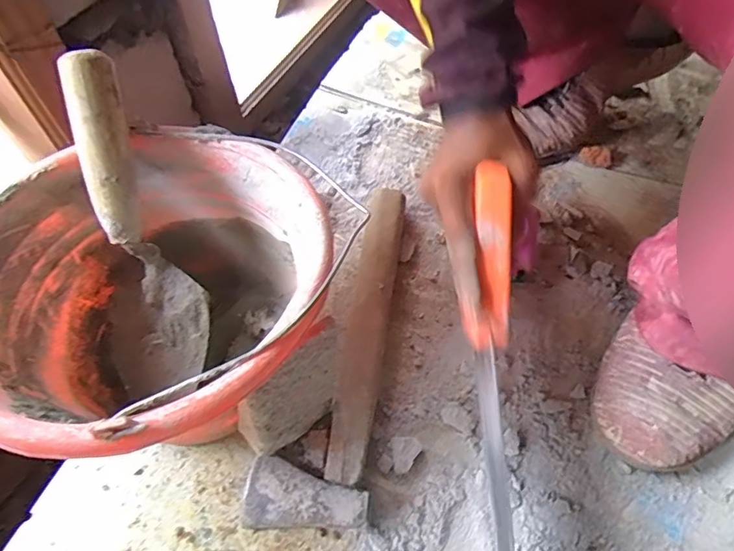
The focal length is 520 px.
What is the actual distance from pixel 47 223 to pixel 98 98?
111 mm

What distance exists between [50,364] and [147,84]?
31.1cm

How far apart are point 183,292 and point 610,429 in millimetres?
348

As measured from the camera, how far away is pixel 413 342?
0.467 m

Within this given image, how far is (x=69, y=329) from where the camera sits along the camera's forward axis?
1.376 ft

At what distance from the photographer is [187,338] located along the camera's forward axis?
1.365 feet

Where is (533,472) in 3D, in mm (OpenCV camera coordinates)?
(130, 154, 405)

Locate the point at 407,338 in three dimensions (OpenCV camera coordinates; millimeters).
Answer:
(37, 57, 470)

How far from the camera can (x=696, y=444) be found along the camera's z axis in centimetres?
38.0

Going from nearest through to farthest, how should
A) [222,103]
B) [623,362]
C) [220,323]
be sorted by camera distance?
[623,362]
[220,323]
[222,103]

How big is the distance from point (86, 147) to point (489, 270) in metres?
0.288

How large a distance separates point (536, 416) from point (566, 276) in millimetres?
147

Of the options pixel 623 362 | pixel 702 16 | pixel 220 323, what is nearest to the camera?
pixel 702 16

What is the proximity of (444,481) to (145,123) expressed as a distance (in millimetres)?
351

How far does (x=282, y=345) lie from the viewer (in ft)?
0.967

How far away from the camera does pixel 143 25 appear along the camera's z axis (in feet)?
1.628

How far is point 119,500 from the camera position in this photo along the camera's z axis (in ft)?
1.310

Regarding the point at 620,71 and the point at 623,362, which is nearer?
the point at 623,362

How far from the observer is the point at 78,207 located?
0.406 m

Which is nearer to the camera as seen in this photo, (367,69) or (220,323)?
(220,323)

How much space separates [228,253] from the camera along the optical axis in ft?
1.533

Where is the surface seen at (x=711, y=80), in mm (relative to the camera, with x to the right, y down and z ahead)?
(432, -245, 649)

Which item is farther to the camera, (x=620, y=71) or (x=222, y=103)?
(x=222, y=103)
